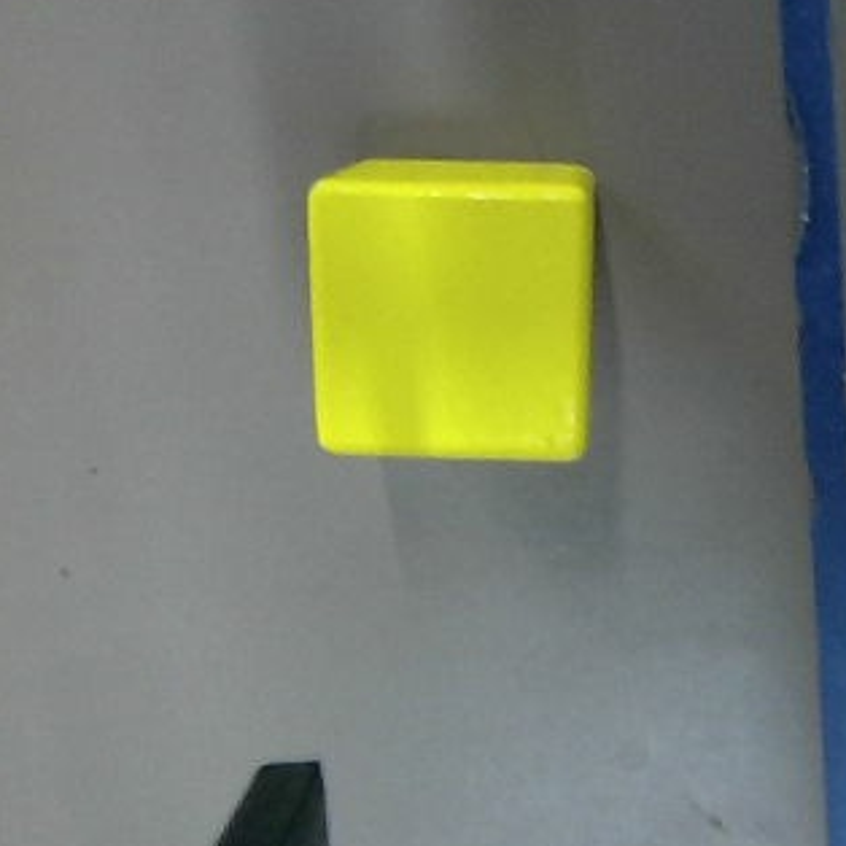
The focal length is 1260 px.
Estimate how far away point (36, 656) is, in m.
0.302
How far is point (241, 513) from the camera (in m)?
0.292
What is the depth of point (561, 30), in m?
0.259
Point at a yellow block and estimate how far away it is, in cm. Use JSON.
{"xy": [451, 311], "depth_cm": 22.7}
